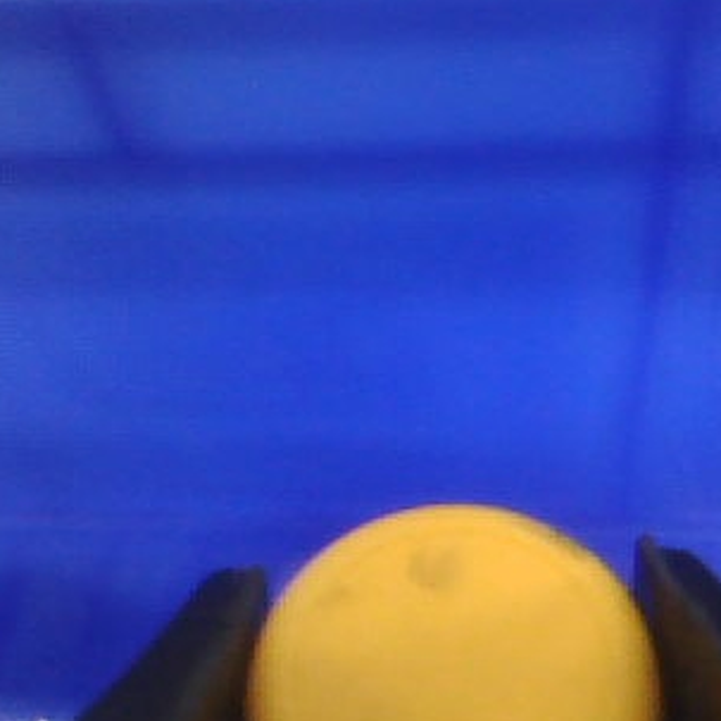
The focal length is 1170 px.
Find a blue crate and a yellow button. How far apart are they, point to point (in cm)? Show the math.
Blue crate: pixel (136, 246), depth: about 17.8 cm
Yellow button: pixel (453, 717), depth: about 9.8 cm
Offset across the image: about 6.5 cm
Depth offset = 17.8 - 9.8 = 8.0 cm
Straight-line distance = sqrt(offset across the image^2 + depth offset^2) = sqrt(6.5^2 + 8.0^2) = 10.3 cm
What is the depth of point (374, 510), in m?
0.258
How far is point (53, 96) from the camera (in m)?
0.152
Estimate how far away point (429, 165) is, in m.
0.159
